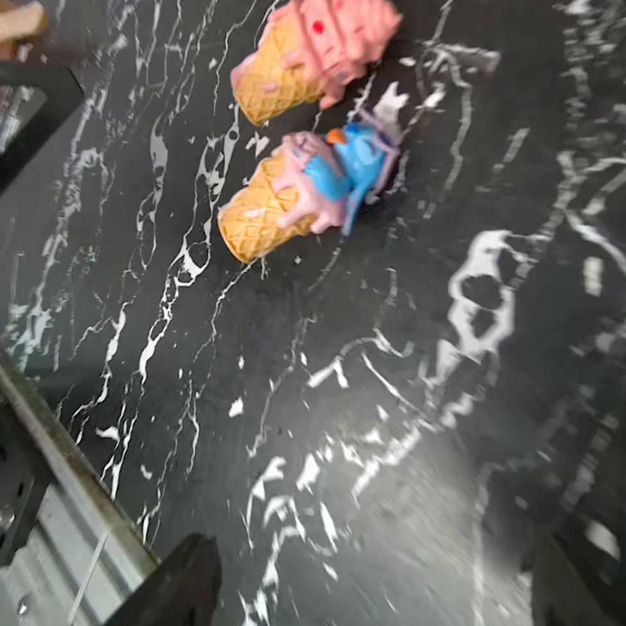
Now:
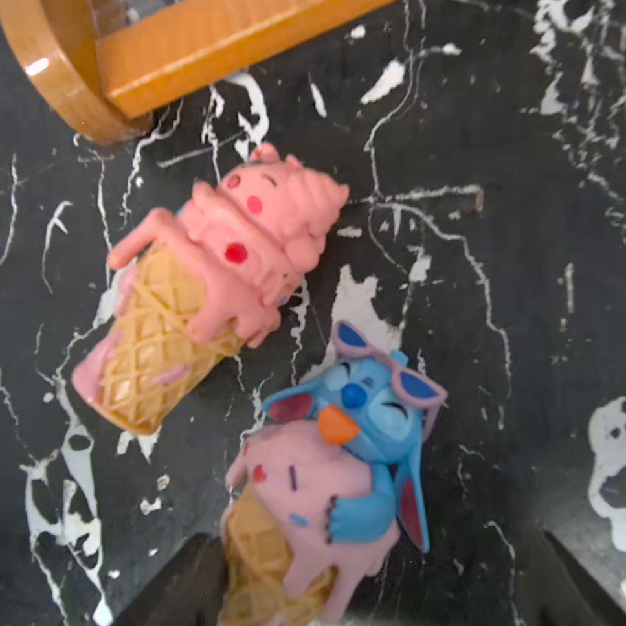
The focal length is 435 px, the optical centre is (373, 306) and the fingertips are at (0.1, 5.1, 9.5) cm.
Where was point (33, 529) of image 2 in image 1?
[199, 171]
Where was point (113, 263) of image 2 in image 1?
[270, 19]
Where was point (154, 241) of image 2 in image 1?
[287, 10]
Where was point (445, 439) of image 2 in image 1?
[393, 211]
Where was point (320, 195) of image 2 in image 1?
[378, 12]
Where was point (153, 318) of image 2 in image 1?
[270, 49]
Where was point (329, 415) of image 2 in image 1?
[334, 133]
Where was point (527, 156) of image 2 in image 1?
[541, 41]
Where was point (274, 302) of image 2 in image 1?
[330, 71]
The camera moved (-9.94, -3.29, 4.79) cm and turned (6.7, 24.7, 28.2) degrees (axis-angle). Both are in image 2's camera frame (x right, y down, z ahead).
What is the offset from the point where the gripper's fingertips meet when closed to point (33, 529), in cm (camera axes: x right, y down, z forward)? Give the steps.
In image 1: (199, 171)
Lens distortion: small, but non-square pixels can throw off triangulation
Depth by eye ≈ 13.2 cm
Right of the camera ≈ -10.3 cm
Down from the camera ≈ 6.3 cm
Offset = (right, down, depth) − fingertips = (-10.3, 6.3, 13.2) − (0.1, 5.1, 9.5) = (-10.4, 1.2, 3.7) cm
Would closing now pinch that exact spot? no
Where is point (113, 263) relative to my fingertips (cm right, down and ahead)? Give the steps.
In image 1: (270, 19)
Lens distortion: small, but non-square pixels can throw off triangulation
Depth by eye ≈ 10.6 cm
Right of the camera = (x − centre x) × depth / focal length = (113 − 373) × 10.6 / 435 = -6.3 cm
Down from the camera = (y − centre y) × depth / focal length = (263 − 306) × 10.6 / 435 = -1.0 cm
Offset = (right, down, depth) − fingertips = (-6.3, -1.0, 10.6) − (0.1, 5.1, 9.5) = (-6.4, -6.1, 1.1) cm
Would closing now pinch that exact spot? no
